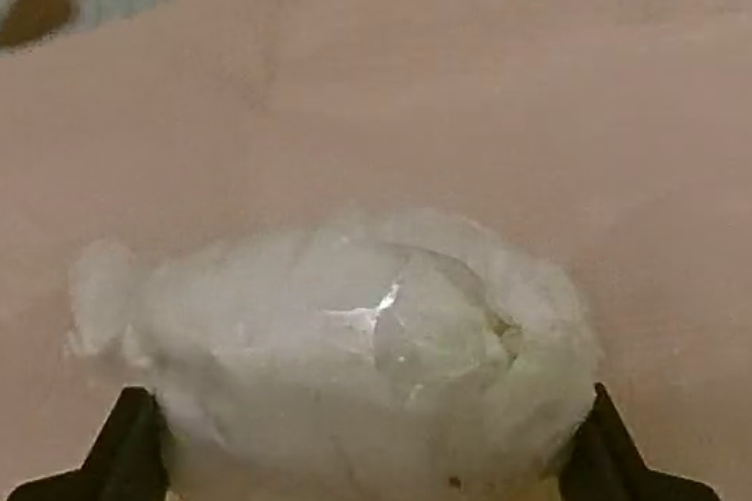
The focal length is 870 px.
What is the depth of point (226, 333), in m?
0.108
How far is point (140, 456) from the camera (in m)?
0.104
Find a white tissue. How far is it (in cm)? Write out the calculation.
Position in the image: (356, 368)
Endpoints: (153, 390), (594, 340)
Apparent size = √((594 - 153)² + (390 - 340)²) = 444 px
Real size ≈ 5.7 cm
Distance = focal length · real size / apparent size = 870 · 5.7 / 444 = 11.2 cm
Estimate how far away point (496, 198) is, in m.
0.178
